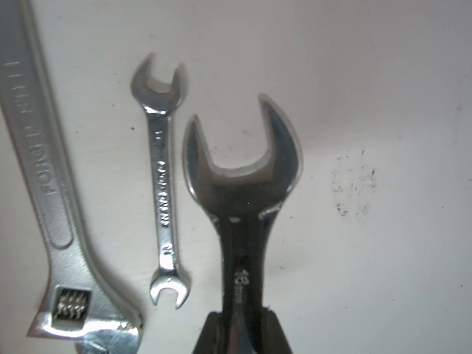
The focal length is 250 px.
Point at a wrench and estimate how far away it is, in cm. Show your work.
Position in the image: (159, 103)
Opposite edges: (156, 91), (176, 308)
Apparent size = √((176 − 156)² + (308 − 91)²) = 218 px
Real size ≈ 13.9 cm
Distance from the camera = focal length × real size ÷ apparent size = 250 × 13.9 ÷ 218 = 15.9 cm
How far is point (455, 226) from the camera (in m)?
0.214
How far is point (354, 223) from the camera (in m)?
0.196
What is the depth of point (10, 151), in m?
0.148
